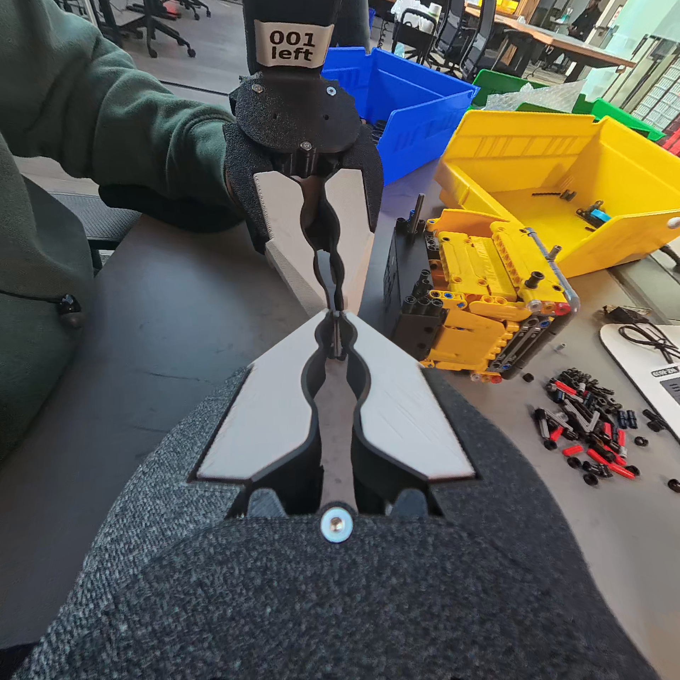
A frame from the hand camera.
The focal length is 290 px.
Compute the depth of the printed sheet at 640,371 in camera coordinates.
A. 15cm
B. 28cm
B
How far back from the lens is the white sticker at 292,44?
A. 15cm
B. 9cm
A
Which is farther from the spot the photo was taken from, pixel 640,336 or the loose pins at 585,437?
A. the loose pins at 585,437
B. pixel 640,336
B
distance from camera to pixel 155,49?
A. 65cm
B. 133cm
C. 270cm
C
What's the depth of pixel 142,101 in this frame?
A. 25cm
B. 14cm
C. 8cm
A
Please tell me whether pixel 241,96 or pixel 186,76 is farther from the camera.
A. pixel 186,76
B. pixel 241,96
A
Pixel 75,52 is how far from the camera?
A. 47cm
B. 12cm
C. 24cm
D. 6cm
C
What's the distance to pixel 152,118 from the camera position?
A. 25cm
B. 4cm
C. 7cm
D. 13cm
A
